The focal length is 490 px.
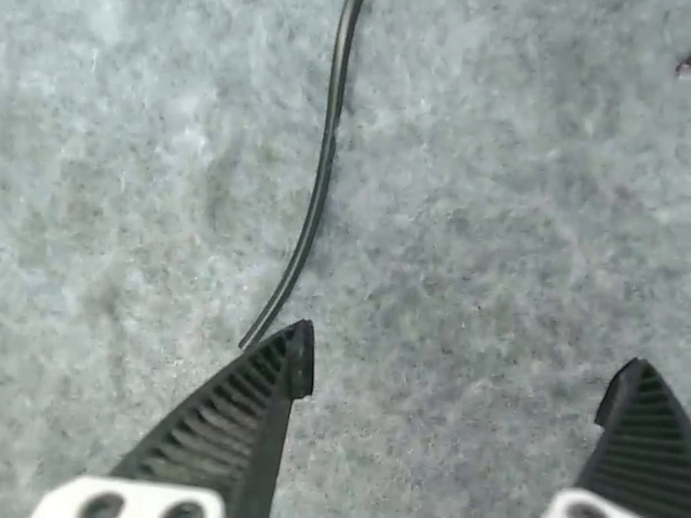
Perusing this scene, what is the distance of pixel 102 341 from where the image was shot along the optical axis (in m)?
0.15

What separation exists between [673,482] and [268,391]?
0.07 m

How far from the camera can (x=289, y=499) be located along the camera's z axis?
5.90 inches

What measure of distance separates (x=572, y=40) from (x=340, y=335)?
122 mm

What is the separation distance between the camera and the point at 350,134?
15.4cm

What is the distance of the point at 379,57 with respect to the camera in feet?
0.51

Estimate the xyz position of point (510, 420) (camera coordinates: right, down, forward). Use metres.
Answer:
(0.049, 0.051, 0.155)

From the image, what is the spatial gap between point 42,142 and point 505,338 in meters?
0.15

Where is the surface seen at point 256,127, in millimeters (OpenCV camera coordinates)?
(-31, -41, 151)

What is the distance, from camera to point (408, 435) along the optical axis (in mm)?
153

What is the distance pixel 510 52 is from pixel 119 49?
0.401 ft

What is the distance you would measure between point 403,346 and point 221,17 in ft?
0.38

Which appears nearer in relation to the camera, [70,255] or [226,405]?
[226,405]

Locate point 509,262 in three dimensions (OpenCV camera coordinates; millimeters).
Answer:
(49, 1, 156)

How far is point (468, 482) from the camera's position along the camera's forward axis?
0.505 feet

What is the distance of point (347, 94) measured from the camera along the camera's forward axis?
0.505 feet

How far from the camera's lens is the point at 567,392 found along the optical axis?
0.16m

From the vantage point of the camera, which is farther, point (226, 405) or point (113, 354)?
point (113, 354)

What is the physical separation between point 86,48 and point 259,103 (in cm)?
5.4

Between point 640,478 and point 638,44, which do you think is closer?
point 640,478

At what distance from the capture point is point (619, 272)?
0.16 meters
